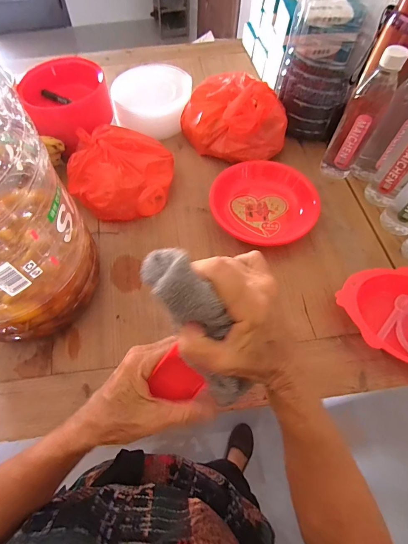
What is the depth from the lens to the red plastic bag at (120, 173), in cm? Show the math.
Edges: (66, 173), (174, 173)
Actual span across the view ≈ 21.0 cm
Span in pixels = 174 - 66 = 108 px
Focal length ≈ 310 px
Distance from the camera = focal length * actual span / span in pixels = 310 * 21.0 / 108 = 60.3 cm
